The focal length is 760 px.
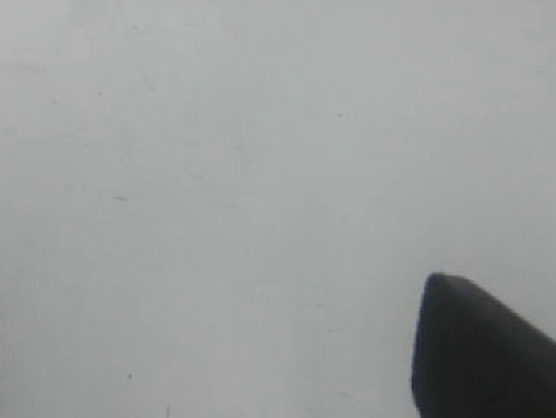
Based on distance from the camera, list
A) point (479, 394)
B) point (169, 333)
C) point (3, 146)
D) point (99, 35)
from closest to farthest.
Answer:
point (479, 394), point (169, 333), point (3, 146), point (99, 35)

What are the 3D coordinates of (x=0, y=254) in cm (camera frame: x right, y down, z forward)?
(-14.4, 2.4, 38.7)

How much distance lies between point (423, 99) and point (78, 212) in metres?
0.217

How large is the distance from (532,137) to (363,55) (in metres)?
0.111

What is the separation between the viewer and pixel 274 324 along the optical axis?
38.1cm

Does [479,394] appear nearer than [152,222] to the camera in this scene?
Yes

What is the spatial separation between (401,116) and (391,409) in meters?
0.175

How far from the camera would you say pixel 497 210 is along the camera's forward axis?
0.429 meters

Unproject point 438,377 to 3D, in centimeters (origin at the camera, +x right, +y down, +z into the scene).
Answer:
(2.3, 2.4, 11.6)

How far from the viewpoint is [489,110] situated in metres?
0.467

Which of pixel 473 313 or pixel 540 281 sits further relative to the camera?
pixel 540 281

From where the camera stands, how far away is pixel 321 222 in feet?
1.359

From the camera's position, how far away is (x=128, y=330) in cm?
37.2

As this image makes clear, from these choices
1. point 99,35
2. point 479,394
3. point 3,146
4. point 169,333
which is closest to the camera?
point 479,394

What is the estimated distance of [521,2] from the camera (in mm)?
523

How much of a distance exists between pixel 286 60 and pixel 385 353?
195 mm

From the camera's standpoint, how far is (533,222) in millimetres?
426

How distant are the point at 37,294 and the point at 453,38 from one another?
0.305 m

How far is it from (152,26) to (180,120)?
82 millimetres

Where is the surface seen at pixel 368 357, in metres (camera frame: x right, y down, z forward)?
(0.042, 0.070, 0.376)

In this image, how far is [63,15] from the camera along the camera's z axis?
0.482 meters

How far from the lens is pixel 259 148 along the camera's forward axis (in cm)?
43.7

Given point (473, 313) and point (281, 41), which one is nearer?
point (473, 313)
